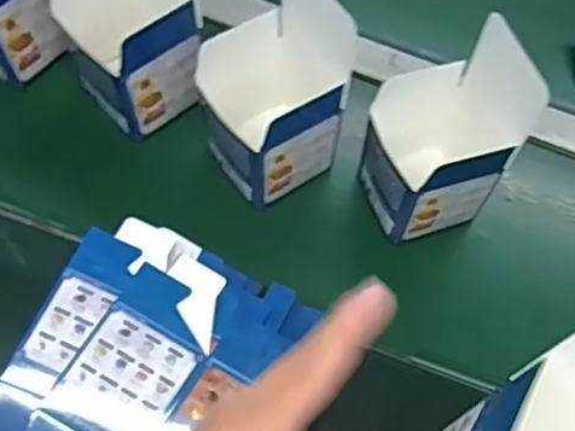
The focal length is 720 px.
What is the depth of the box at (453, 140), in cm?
57.7
